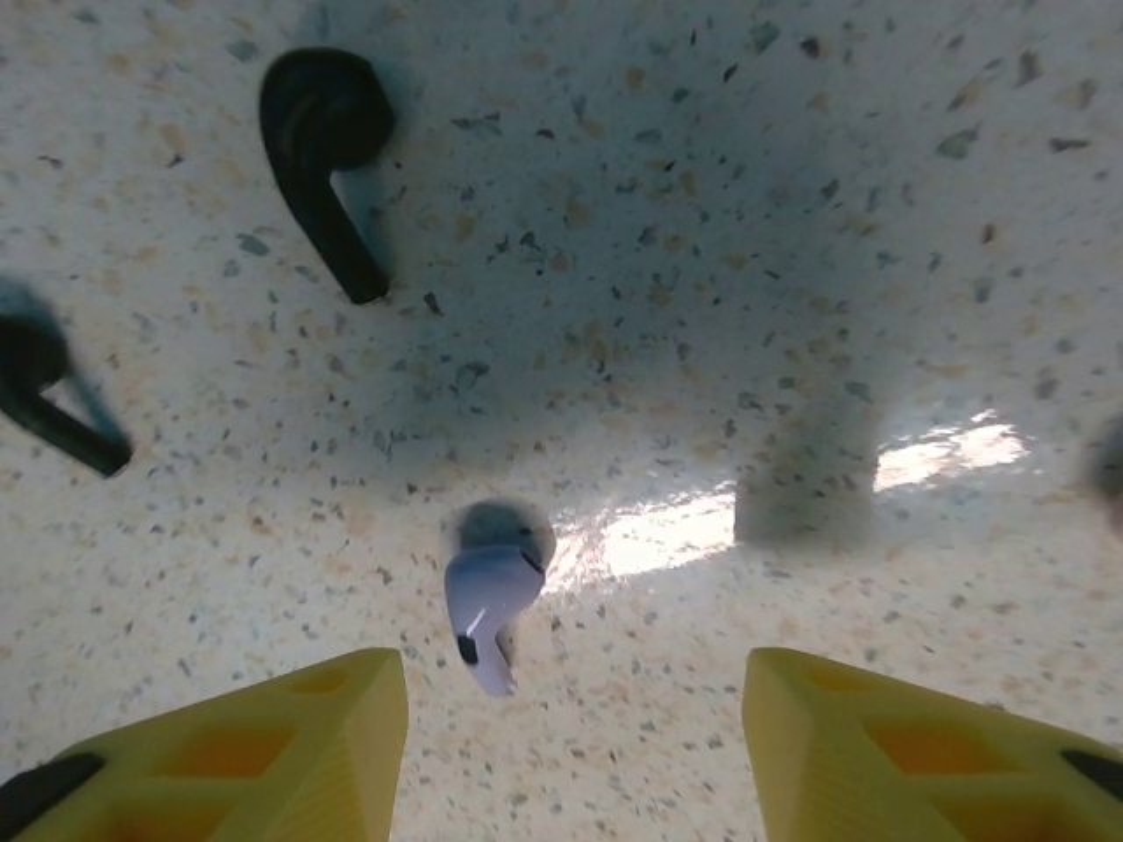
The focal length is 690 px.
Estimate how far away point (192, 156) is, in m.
0.10
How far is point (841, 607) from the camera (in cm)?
11.0
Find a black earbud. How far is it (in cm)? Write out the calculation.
Location: (325, 114)
Endpoints: (327, 48), (327, 265)
Apparent size = 265 − 48 = 217 px
Real size ≈ 2.7 cm
Distance from the camera = focal length × real size ÷ apparent size = 690 × 2.7 ÷ 217 = 8.6 cm
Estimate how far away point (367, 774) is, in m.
0.08
